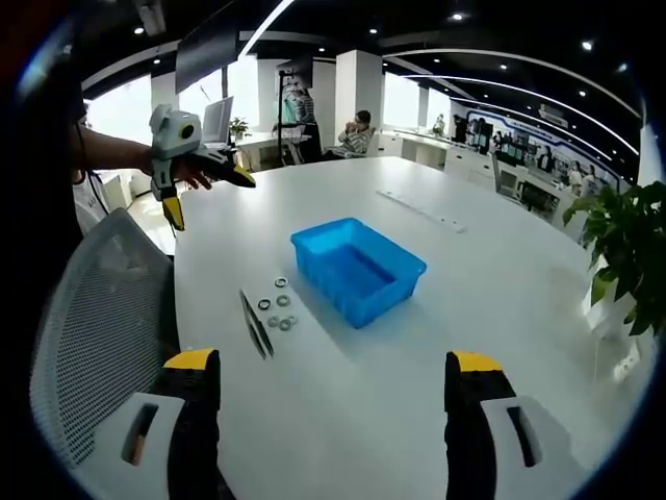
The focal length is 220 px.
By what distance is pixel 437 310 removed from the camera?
27.6cm

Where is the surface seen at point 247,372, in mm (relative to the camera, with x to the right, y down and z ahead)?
(-94, 126, 198)

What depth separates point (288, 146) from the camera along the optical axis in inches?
90.12

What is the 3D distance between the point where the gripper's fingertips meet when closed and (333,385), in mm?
98

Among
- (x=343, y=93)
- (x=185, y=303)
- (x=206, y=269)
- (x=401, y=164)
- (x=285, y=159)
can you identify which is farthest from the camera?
(x=343, y=93)

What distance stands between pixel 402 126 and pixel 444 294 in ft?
16.523

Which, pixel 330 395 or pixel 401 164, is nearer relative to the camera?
pixel 330 395

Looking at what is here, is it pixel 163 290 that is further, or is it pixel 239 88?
pixel 239 88

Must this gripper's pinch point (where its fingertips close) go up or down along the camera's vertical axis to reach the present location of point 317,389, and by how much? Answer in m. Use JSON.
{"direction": "down", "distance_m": 0.073}

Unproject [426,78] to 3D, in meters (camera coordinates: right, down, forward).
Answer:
(2.193, -4.222, 3.672)

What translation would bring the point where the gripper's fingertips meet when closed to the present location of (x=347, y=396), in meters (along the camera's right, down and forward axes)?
(0.008, 0.078, 0.059)

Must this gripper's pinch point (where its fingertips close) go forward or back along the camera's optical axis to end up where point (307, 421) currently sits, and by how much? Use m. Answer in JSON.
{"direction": "forward", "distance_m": 0.035}

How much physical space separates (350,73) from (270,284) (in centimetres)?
464.5

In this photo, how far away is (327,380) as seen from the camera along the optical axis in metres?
0.198

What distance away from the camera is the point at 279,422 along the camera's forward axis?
0.515 feet

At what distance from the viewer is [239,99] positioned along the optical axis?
106.70 inches

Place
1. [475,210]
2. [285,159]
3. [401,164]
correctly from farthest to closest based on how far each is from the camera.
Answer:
[285,159] > [401,164] > [475,210]

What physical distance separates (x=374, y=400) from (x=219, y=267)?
0.313 m

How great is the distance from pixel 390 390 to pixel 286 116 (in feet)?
7.220

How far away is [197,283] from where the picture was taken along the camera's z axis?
11.98 inches

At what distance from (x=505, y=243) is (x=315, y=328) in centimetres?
50.9

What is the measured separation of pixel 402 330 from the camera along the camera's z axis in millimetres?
252

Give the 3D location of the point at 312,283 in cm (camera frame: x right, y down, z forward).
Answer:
(-3.2, 4.3, 31.7)

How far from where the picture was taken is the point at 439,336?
0.240 metres

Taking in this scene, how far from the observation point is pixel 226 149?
2.595ft

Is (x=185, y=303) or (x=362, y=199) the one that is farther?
(x=362, y=199)
